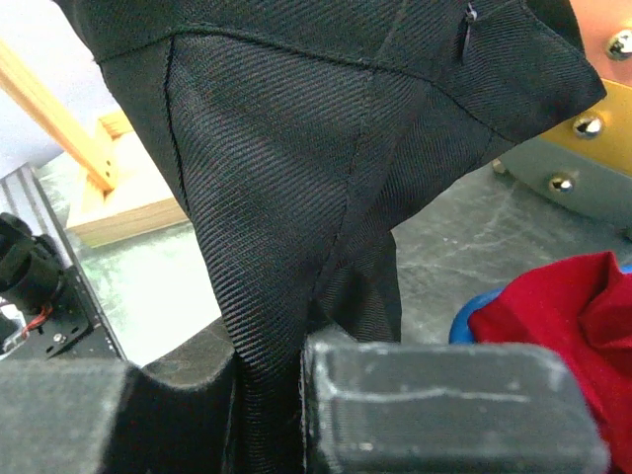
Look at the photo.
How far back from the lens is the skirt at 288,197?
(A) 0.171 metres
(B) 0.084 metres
(B) 0.084 metres
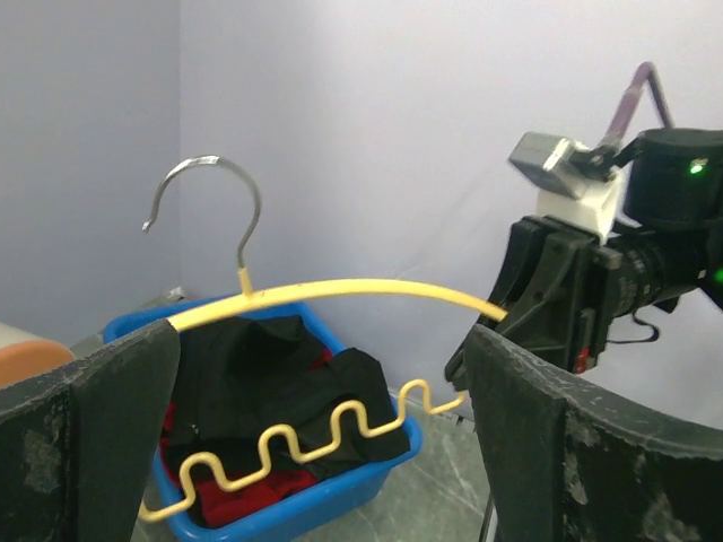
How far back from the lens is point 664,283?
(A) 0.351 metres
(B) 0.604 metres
(A) 0.351 metres
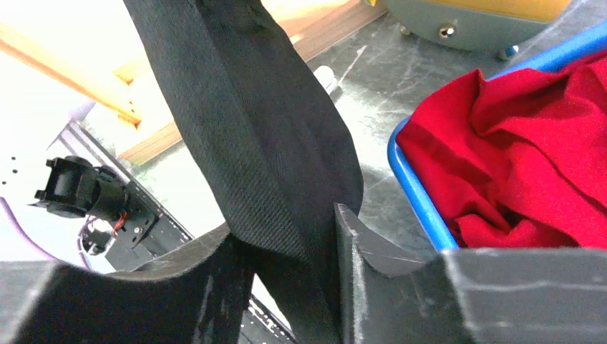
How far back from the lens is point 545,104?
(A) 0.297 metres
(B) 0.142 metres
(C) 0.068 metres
(A) 0.297 metres
